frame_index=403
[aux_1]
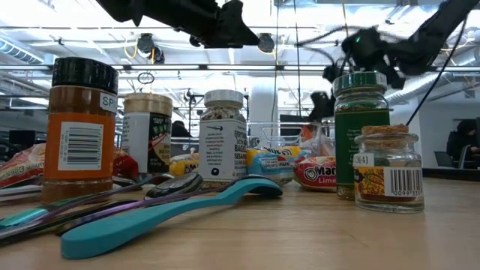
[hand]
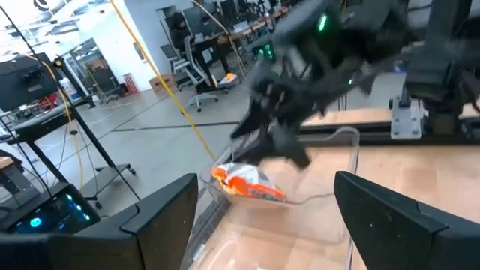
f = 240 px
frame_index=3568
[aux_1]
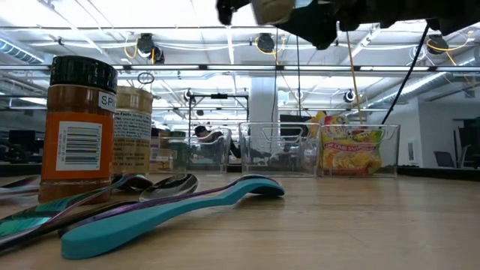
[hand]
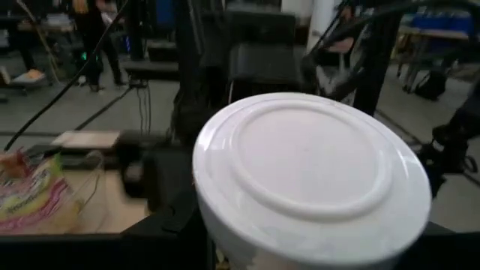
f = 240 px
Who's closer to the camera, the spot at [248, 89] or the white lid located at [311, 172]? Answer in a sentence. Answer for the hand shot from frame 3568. The nearer one is the white lid located at [311, 172].
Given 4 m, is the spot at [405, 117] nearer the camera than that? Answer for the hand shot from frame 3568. yes
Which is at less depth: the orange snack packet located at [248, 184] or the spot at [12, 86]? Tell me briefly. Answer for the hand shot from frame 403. The orange snack packet located at [248, 184], it seems.
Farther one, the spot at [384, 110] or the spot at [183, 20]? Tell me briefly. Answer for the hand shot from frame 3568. The spot at [384, 110], I'd say.
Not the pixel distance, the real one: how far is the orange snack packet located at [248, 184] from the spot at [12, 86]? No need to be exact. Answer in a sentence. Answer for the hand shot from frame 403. They're about 2.6 m apart.
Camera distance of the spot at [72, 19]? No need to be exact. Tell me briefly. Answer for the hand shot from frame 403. 5.4 m.
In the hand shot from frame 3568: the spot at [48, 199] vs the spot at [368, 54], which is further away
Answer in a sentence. The spot at [368, 54] is further.
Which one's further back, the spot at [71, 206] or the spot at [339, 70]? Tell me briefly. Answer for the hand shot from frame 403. The spot at [71, 206], by depth.
